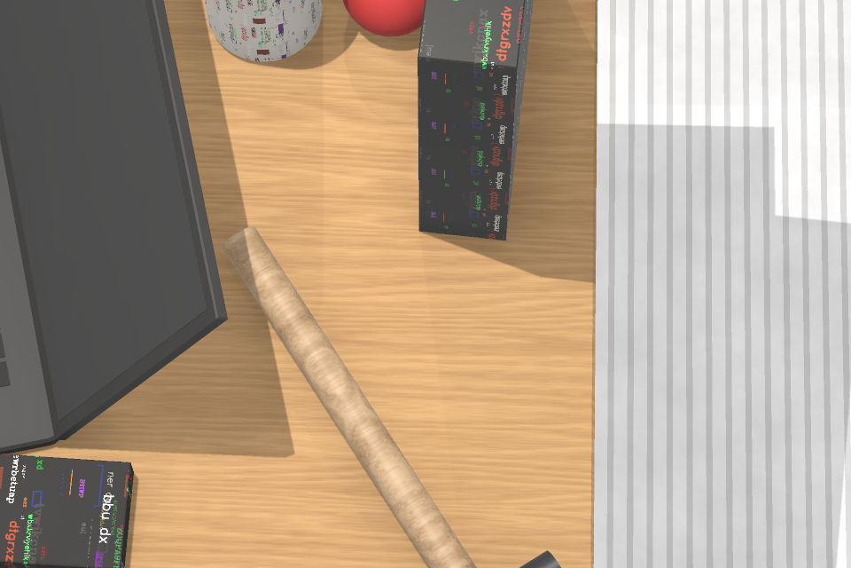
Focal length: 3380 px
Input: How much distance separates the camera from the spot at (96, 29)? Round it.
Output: 2.1 metres
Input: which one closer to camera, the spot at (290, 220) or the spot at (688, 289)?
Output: The spot at (290, 220)
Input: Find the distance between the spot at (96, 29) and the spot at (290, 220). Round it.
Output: 0.2 metres
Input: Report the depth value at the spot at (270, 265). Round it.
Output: 2.2 metres
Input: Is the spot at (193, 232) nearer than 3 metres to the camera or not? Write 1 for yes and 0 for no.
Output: 1
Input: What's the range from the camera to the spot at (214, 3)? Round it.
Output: 2.2 metres
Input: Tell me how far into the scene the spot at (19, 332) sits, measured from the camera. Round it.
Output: 2.2 metres
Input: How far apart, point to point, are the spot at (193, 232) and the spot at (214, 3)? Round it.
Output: 0.2 metres
